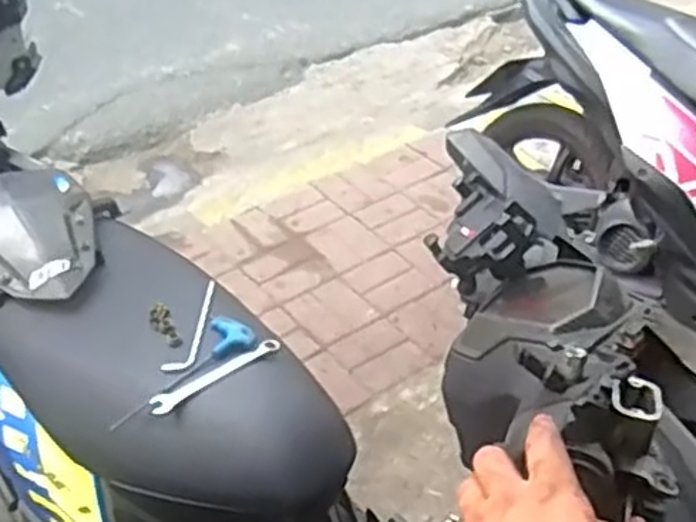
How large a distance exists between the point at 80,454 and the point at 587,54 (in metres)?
1.450

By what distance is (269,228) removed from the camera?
2.614 m

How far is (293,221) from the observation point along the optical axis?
8.642 feet

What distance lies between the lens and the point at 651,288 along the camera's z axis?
1.971 m

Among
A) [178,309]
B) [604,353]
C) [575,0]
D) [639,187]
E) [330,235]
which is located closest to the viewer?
[604,353]

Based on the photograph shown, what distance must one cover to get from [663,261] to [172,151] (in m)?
1.664

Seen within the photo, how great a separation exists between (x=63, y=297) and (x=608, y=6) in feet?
4.885

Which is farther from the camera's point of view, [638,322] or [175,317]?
[175,317]

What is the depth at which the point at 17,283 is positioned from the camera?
1132 millimetres

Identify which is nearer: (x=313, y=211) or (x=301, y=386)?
(x=301, y=386)

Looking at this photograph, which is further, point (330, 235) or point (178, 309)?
point (330, 235)

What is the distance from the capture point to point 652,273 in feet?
6.422

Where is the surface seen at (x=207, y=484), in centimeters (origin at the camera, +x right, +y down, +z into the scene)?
(-16.5, 26.1, 99.9)

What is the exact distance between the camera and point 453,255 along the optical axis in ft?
2.512

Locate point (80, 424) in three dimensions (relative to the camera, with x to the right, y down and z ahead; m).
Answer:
(-0.333, 0.204, 1.061)

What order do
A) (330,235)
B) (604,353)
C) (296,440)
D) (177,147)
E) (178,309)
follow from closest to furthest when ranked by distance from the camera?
(604,353)
(296,440)
(178,309)
(330,235)
(177,147)

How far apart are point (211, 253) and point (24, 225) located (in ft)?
4.452

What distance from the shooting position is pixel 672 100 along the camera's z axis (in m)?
1.854

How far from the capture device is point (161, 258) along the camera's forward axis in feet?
3.955

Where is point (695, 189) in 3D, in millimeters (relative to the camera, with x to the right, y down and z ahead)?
(727, -149, 1810)

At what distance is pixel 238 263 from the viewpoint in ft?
8.220

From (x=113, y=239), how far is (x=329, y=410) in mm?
418

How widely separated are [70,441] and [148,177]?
1840mm
